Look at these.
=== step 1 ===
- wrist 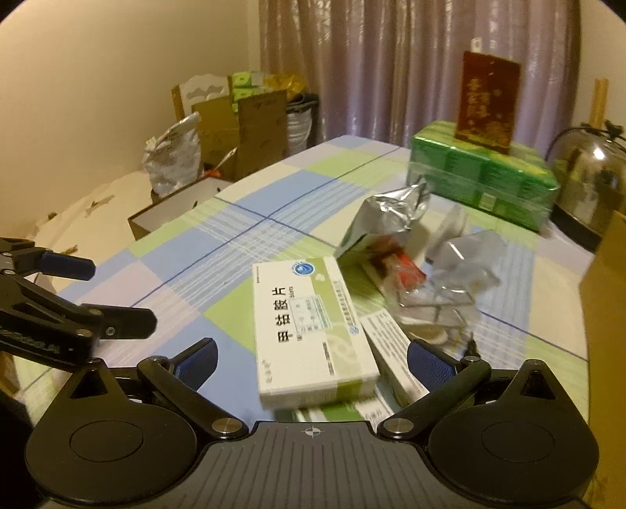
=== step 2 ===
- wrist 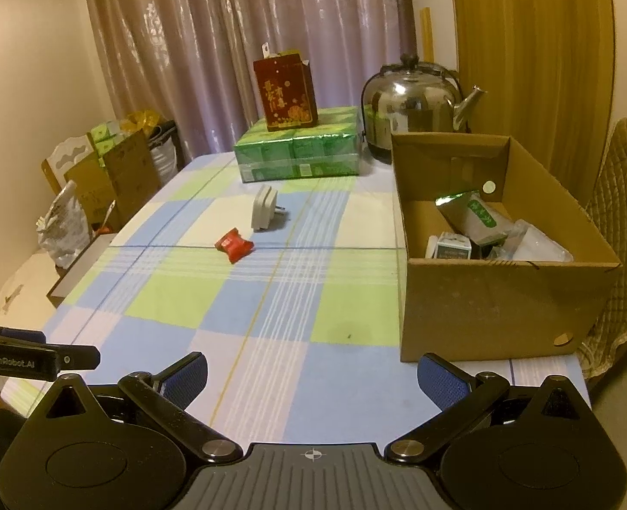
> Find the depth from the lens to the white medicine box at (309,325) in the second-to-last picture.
The distance between the lens and the white medicine box at (309,325) in the second-to-last picture is 18.8 centimetres.
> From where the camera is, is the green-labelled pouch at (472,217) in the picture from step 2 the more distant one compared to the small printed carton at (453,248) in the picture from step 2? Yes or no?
yes
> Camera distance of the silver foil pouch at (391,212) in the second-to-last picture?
The camera's distance to the silver foil pouch at (391,212) in the second-to-last picture comes out to 31.3 centimetres.
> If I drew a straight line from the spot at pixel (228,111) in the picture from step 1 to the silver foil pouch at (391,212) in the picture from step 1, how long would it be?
Taking depth into account, the spot at pixel (228,111) in the picture from step 1 and the silver foil pouch at (391,212) in the picture from step 1 are 98.1 centimetres apart.
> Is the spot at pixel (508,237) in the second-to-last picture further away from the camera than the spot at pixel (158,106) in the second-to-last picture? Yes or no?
no
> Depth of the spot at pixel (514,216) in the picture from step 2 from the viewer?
The camera's distance to the spot at pixel (514,216) in the picture from step 2 comes out to 46.0 centimetres.
